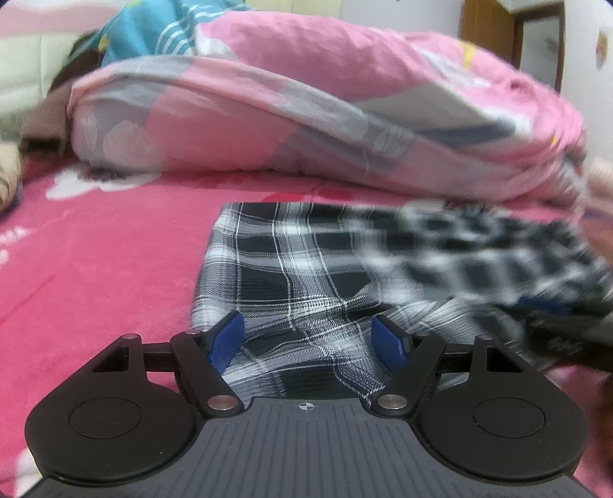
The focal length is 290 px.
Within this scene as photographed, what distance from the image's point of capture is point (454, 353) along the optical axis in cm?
8.2

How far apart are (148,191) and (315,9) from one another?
2057mm

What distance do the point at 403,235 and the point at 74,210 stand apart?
38.3 centimetres

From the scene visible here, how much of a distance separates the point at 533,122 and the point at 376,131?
357 millimetres

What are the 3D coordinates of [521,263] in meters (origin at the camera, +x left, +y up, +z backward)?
(-0.229, -0.012, -0.246)

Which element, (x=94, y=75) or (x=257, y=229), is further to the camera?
(x=94, y=75)

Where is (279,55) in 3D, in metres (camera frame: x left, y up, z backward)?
(0.035, 0.246, -0.297)

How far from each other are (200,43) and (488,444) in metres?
0.46

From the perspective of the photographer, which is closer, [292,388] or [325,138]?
[292,388]

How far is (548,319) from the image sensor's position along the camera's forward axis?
140 mm

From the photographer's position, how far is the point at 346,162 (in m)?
0.37

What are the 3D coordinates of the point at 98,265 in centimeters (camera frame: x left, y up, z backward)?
(17.0, -1.0, -18.8)

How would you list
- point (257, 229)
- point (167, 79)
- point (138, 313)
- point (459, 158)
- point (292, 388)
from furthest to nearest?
point (459, 158), point (167, 79), point (257, 229), point (138, 313), point (292, 388)

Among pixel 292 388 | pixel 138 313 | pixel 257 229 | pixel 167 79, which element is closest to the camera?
pixel 292 388

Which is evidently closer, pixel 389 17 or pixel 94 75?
pixel 94 75

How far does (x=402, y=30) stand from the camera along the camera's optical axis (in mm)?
1784

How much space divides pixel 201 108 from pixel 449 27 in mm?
2614

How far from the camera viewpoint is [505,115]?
0.34 meters

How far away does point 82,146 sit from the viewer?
0.35 m

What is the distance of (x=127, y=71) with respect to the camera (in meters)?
0.29

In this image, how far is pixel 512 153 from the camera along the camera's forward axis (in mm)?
385

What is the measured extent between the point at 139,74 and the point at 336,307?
39.2 centimetres

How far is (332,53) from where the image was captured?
28.8cm
